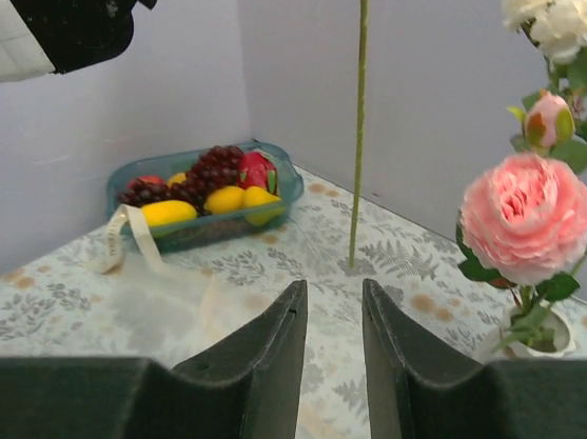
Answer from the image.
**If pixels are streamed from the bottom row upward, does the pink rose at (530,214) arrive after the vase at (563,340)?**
yes

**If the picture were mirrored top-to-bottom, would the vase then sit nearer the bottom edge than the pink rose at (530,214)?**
no

